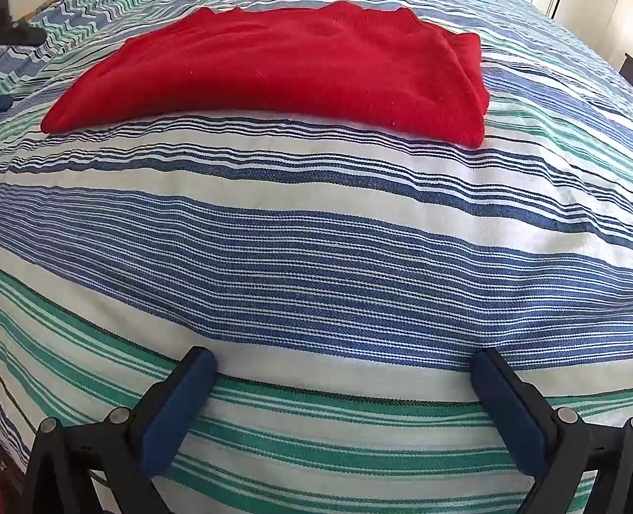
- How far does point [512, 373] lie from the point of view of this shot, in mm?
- Its depth is about 71 millimetres.
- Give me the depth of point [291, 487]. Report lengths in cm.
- Close to 7.1 centimetres.
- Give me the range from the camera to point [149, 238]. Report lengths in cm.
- It's about 11.3 centimetres away.
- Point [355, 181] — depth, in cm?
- The depth is 12.2 centimetres.
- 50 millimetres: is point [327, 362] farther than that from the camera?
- yes
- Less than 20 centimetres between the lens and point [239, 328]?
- yes
